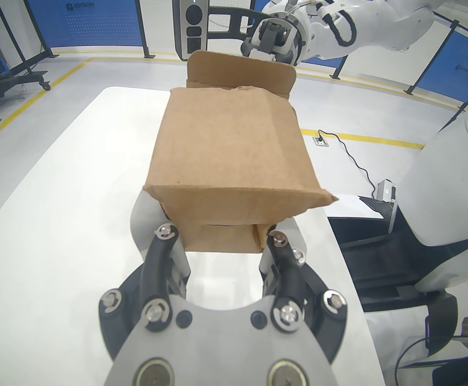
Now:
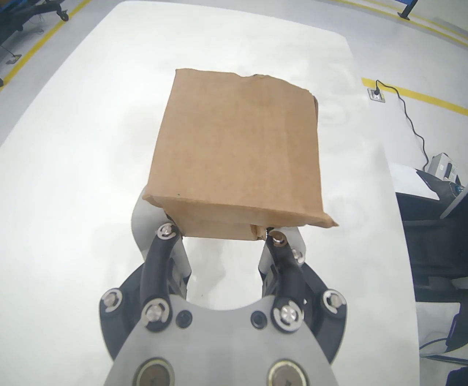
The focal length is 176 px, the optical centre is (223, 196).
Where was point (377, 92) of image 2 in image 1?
[321, 139]
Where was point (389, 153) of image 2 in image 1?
[340, 186]
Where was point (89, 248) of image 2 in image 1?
[86, 283]
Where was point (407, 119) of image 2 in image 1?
[349, 157]
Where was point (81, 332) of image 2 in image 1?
[81, 355]
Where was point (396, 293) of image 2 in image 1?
[338, 291]
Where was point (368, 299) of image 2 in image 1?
hidden
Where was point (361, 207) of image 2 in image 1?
[300, 228]
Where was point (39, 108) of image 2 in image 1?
[40, 173]
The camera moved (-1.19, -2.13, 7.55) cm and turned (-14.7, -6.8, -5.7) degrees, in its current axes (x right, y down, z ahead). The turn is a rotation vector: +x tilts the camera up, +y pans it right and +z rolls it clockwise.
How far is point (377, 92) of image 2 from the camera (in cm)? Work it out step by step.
Match in image 1: (321, 139)
Lens distortion: too large to triangulate
Depth by eye ≈ 123.5 cm
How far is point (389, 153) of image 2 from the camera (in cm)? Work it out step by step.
Match in image 1: (340, 186)
Lens distortion: too large to triangulate
Depth by eye ≈ 104.3 cm
